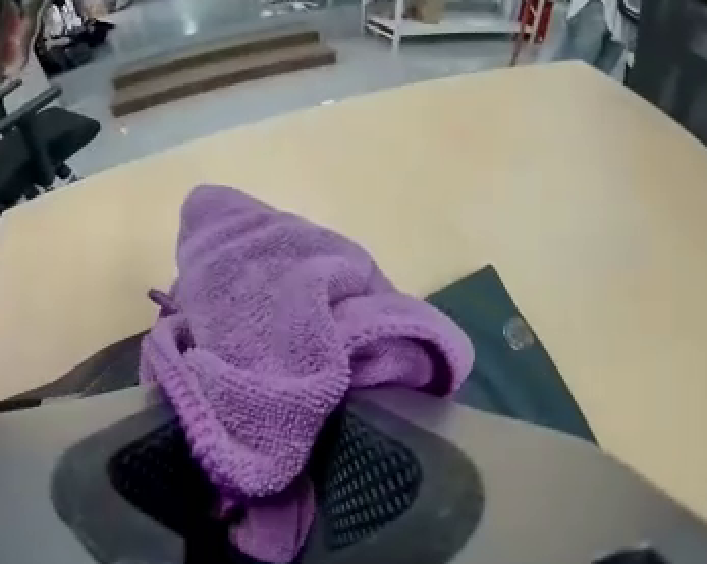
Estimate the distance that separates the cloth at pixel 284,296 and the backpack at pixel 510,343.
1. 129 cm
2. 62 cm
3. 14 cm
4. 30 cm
3.
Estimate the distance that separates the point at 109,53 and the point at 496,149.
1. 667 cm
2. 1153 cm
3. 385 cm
3.
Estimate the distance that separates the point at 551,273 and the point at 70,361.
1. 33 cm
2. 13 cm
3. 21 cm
1.
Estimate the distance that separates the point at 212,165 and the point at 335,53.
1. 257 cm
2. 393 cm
1.
